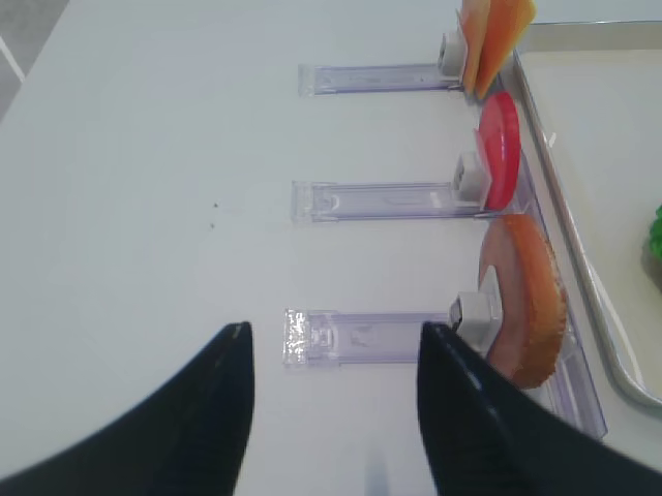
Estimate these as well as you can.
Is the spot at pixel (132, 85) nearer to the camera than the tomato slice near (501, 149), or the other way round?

the tomato slice near (501, 149)

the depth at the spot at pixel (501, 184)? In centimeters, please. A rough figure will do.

Depth: 34 centimeters.

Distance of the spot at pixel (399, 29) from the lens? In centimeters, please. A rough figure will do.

That's 53 centimeters.

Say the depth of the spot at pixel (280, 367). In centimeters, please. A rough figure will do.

The depth is 32 centimeters.

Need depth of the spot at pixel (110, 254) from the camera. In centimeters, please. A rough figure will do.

Close to 38 centimeters.

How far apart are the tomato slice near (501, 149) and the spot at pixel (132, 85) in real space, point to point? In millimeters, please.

About 353 millimeters apart.

